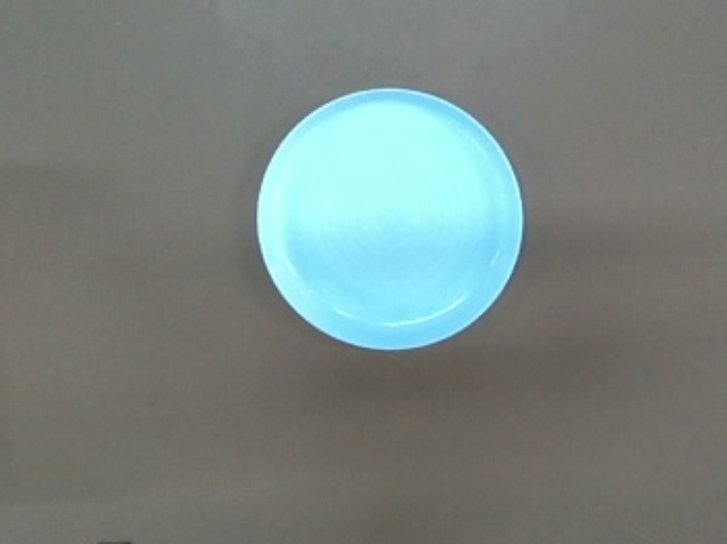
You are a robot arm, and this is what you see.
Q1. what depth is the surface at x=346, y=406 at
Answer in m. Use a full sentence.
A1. Along the camera's viewing axis, the surface at x=346, y=406 is 0.612 m out.

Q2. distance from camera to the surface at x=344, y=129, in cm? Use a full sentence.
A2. The distance from the camera to the surface at x=344, y=129 is 55.5 cm.

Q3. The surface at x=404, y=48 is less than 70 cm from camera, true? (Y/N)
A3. Y

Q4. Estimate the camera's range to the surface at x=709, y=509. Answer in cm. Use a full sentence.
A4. The distance between the lens and the surface at x=709, y=509 is 61.5 cm.

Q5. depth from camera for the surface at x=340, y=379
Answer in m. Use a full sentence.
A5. The range from the camera to the surface at x=340, y=379 is 0.607 m.

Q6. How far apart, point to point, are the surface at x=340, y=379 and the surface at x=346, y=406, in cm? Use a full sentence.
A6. The distance separating the surface at x=340, y=379 and the surface at x=346, y=406 is roughly 2.2 cm.

